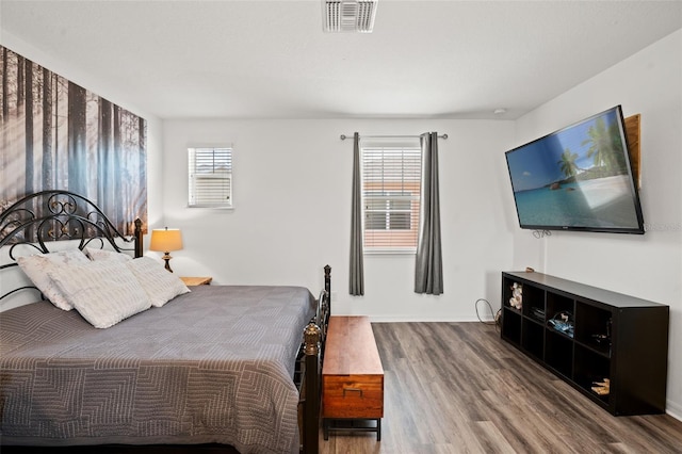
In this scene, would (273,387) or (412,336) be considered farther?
(412,336)

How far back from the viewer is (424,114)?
423cm

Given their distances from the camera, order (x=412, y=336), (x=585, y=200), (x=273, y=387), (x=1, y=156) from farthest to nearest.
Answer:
(x=412, y=336), (x=585, y=200), (x=1, y=156), (x=273, y=387)

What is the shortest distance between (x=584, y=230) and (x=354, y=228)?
234 centimetres

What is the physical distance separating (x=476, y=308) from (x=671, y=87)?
116 inches

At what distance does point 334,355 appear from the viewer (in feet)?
7.77

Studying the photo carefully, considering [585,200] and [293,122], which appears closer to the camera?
[585,200]

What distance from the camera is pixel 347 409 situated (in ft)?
6.84

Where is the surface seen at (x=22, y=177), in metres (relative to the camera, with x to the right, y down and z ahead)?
(-2.17, -0.34, 2.41)

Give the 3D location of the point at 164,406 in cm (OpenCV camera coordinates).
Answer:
(-79, 80, 158)

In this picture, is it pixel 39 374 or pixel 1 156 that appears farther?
pixel 1 156

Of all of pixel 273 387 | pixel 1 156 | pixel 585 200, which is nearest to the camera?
pixel 273 387

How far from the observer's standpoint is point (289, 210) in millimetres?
4465

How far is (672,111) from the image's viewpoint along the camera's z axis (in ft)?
7.83

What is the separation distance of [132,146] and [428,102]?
3210mm

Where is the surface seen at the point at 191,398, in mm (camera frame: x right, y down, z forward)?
(-671, 767, 1585)

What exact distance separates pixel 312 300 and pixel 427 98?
2.35 m

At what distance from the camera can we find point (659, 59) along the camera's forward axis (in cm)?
249

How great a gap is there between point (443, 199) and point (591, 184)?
186 cm

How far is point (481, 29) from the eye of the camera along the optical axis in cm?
232

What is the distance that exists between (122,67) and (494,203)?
4.21 m

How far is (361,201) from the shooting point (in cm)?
443

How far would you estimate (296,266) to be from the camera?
14.7 feet
